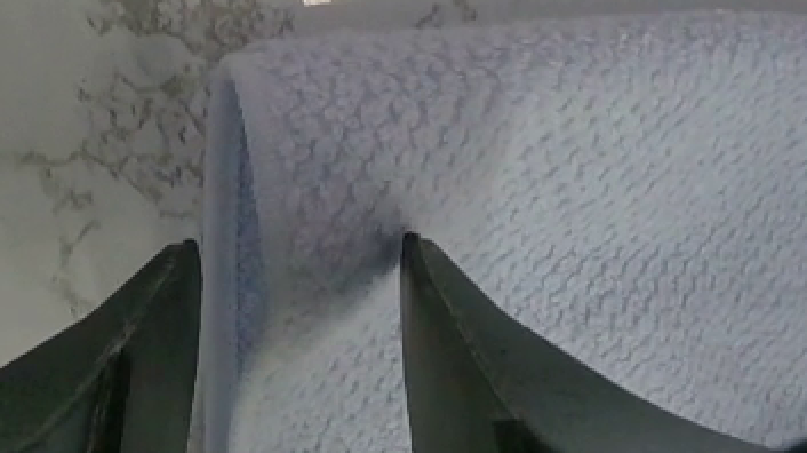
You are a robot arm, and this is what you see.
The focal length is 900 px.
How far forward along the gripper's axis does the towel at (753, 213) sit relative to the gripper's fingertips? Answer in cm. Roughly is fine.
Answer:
3 cm
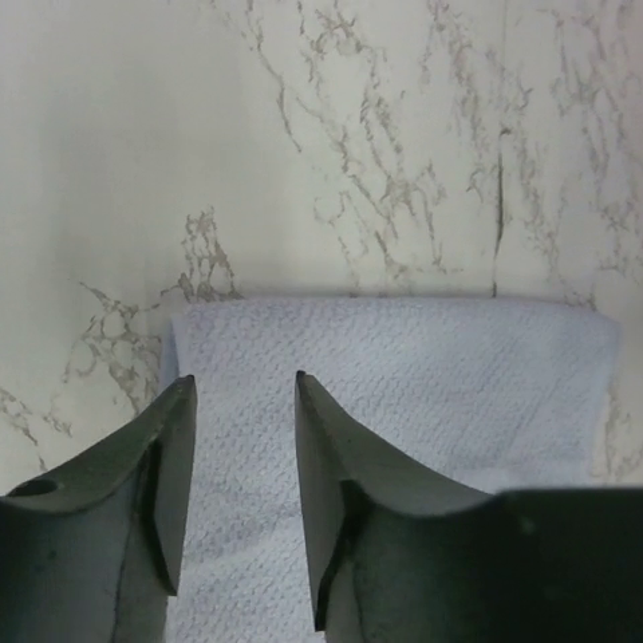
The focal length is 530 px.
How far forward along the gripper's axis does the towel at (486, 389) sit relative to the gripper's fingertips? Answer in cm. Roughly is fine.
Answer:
6 cm
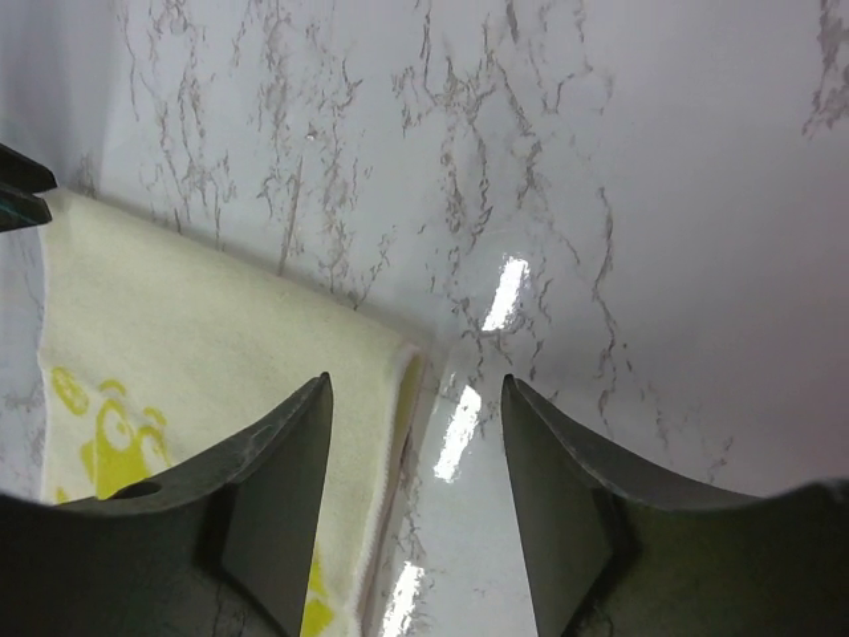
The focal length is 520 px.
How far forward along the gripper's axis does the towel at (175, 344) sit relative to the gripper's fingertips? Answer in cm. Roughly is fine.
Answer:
7 cm
